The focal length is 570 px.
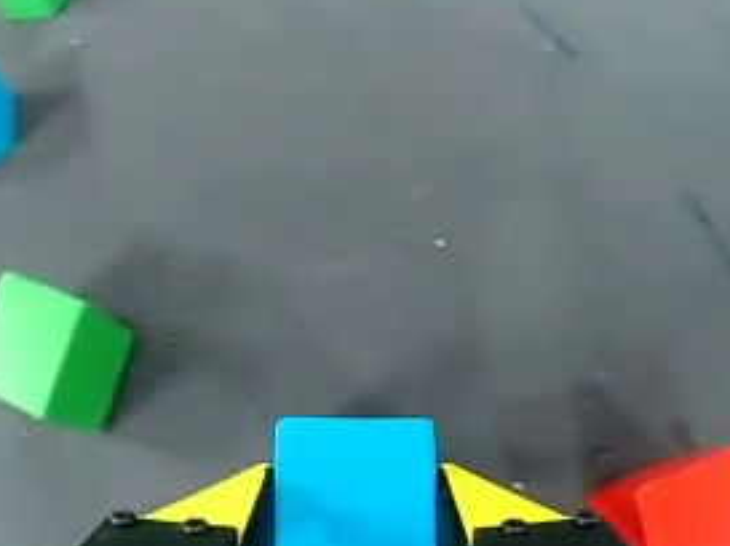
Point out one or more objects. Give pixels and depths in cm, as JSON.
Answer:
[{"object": "blue cube", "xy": [354, 493], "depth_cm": 9.8}, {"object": "red cube", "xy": [693, 525], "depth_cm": 9.4}]

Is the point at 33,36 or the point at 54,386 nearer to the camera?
the point at 54,386

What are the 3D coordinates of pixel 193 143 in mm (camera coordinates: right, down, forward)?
(-53, -40, 168)

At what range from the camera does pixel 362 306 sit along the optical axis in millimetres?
147

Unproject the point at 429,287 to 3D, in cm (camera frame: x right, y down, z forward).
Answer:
(1.7, 0.4, 14.8)

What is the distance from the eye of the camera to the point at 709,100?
16.7cm

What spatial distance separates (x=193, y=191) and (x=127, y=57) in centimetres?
7.0

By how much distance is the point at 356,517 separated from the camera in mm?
96

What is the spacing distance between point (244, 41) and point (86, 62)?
0.208ft

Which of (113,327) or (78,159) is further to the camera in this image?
(78,159)

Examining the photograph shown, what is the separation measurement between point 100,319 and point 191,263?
33 mm

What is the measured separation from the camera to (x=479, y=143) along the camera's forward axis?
0.535 ft

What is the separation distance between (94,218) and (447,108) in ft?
0.38

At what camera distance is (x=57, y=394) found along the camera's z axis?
0.380 feet

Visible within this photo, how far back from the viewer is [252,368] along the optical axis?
0.14m

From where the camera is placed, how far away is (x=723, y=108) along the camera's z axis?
6.53 inches

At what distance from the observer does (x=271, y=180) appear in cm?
16.2

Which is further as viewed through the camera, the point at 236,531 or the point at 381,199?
the point at 381,199
